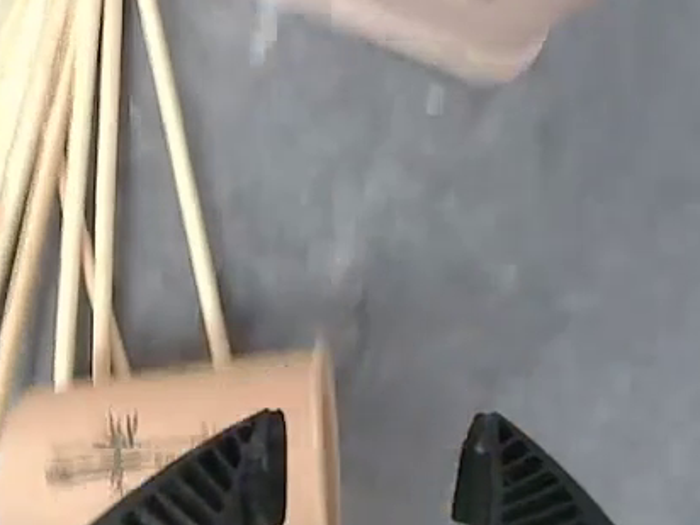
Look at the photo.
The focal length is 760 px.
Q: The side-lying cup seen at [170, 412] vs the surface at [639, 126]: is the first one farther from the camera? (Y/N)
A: N
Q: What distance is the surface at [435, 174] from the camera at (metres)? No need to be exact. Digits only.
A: 0.26
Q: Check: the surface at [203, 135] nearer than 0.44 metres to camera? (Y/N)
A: Y
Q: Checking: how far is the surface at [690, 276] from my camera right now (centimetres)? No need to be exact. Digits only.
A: 27
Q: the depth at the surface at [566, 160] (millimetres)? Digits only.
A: 268
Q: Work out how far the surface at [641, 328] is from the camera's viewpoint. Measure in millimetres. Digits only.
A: 270
